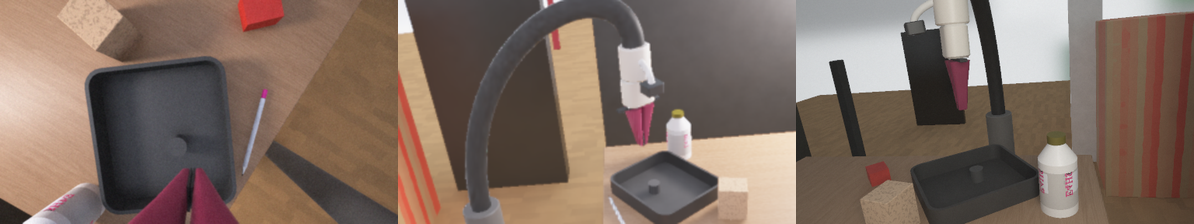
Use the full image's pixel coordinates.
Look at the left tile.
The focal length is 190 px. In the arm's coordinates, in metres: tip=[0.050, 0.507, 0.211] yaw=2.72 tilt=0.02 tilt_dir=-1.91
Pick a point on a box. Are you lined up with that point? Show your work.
Box: pixel (101, 27)
Where the gripper would land: (198, 138)
Error right in the picture ~ -0.107 m
Error up in the picture ~ 0.150 m
Picture right, in the arm's axes = (cos(yaw), sin(yaw)) = (cos(2.72), sin(2.72)) = (-0.912, 0.409)
Picture up, in the arm's axes = (-sin(yaw), cos(yaw)) = (-0.409, -0.912)
Move = error right * picture right + error up * picture up = -0.107 * (-0.912, 0.409) + 0.150 * (-0.409, -0.912) = (0.036, -0.181) m
Goal = tip + move = (0.050, 0.507) + (0.036, -0.181) = (0.086, 0.326) m
Distance to move = sqrt(0.036**2 + (-0.181)**2) = 0.185 m
Lined up (within 0.02 m)? 0.185 >= 0.02, so no
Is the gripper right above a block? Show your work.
Block: pixel (259, 13)
Where the gripper would land: (198, 138)
Error right in the picture ~ 0.090 m
Error up in the picture ~ 0.178 m
Picture right, in the arm's axes = (cos(yaw), sin(yaw)) = (cos(2.72), sin(2.72)) = (-0.912, 0.409)
Picture up, in the arm's axes = (-sin(yaw), cos(yaw)) = (-0.409, -0.912)
Move = error right * picture right + error up * picture up = 0.090 * (-0.912, 0.409) + 0.178 * (-0.409, -0.912) = (-0.155, -0.126) m
Goal = tip + move = (0.050, 0.507) + (-0.155, -0.126) = (-0.105, 0.381) m
Distance to move = sqrt((-0.155)**2 + (-0.126)**2) = 0.200 m
Lined up (within 0.02 m)? 0.200 >= 0.02, so no
